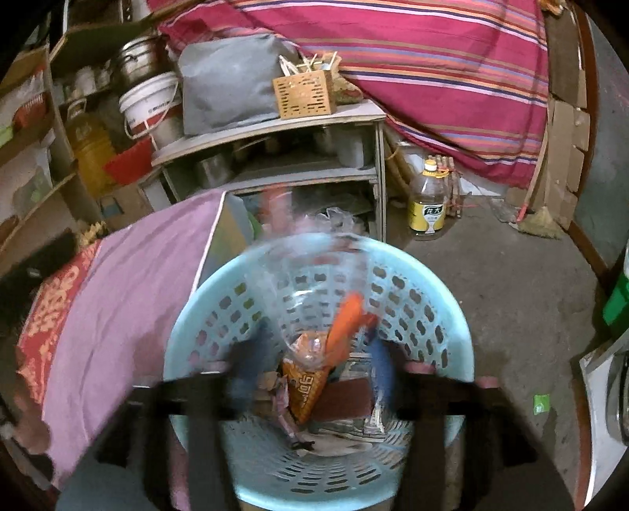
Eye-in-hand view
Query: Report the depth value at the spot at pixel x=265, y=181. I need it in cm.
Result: 78.1 centimetres.
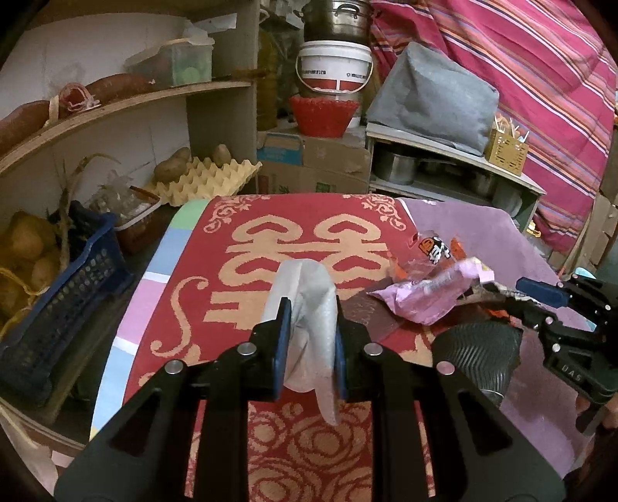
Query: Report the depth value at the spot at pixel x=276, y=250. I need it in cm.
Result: 30.7 centimetres.
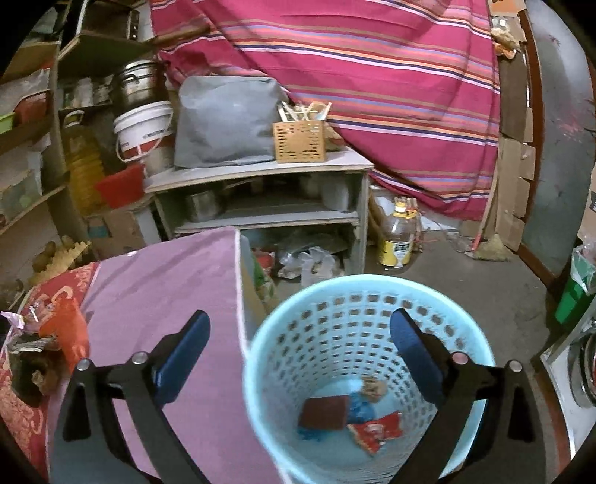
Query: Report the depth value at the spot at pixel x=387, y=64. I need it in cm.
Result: 73.1 centimetres.
